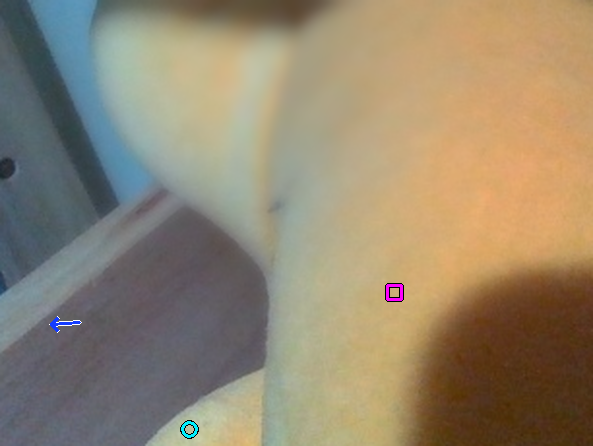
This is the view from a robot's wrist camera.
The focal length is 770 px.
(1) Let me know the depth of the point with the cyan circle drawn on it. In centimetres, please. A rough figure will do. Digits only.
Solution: 12
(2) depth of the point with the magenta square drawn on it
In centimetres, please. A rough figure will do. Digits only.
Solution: 7
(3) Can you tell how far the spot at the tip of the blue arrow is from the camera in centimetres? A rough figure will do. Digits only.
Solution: 17
